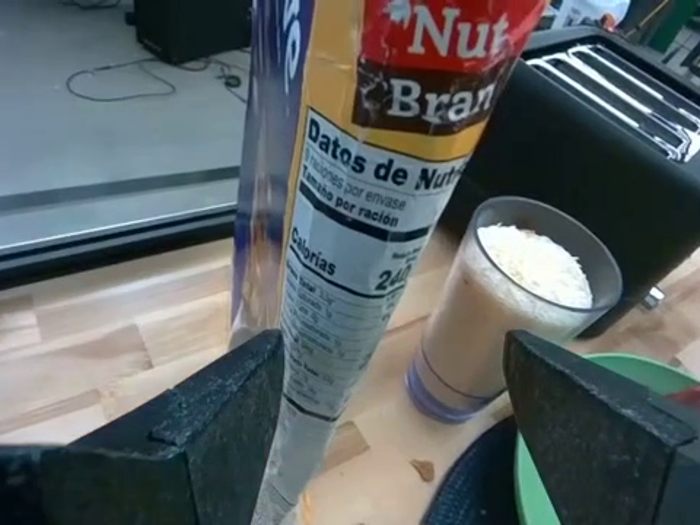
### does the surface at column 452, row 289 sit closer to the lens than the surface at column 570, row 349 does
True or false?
True.

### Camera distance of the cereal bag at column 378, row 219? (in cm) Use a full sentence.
The cereal bag at column 378, row 219 appears at a camera distance of 8.1 cm.

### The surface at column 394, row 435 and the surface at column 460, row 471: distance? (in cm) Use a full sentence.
The real-world distance between the surface at column 394, row 435 and the surface at column 460, row 471 is approximately 4.7 cm.

